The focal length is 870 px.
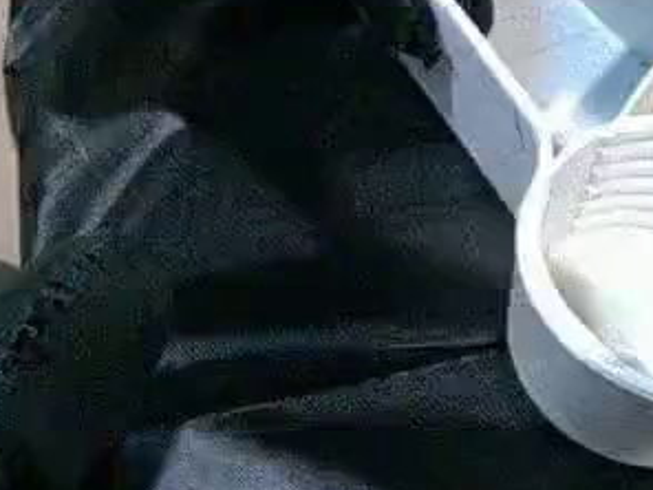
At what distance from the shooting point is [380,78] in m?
0.209

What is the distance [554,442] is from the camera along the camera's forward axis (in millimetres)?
160

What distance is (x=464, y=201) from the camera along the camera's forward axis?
18.9cm

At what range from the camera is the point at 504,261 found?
0.181 m

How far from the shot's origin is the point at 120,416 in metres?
0.085

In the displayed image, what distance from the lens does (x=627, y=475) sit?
0.511 feet

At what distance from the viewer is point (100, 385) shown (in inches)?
3.24

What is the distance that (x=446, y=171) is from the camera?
194mm

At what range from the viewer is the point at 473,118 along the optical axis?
0.618 feet
